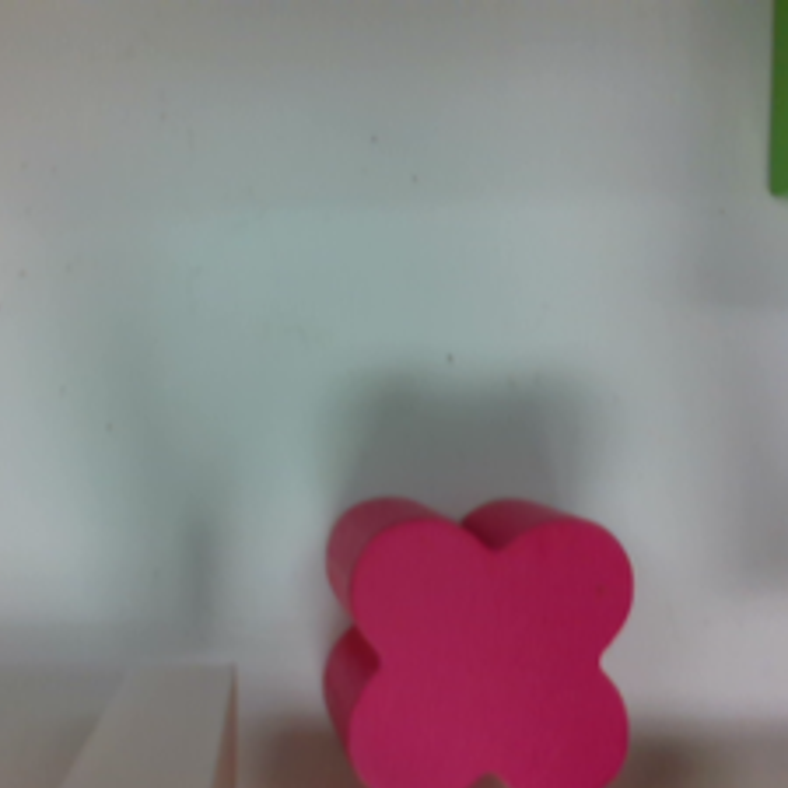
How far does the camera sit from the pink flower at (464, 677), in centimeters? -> Somewhere near 14.8 cm.
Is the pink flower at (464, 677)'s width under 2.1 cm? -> No.
